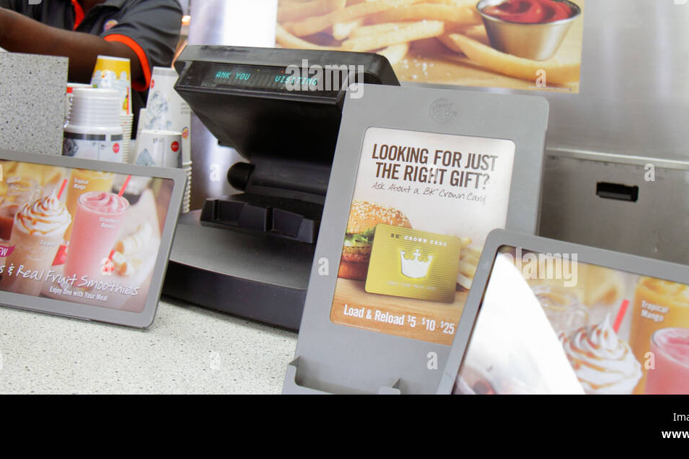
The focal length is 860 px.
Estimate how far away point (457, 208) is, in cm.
81.7
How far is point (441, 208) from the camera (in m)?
0.82
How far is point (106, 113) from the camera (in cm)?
115.0
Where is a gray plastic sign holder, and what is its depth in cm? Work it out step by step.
Location: (378, 350)
Endpoints: (324, 392), (472, 93)
Size in pixels = sqrt((472 - 324)**2 + (392 - 93)**2) = 334 px
Physical size ~ 31.7 cm
Depth = focal length * physical size / size in pixels = 860 * 31.7 / 334 = 81.6 cm
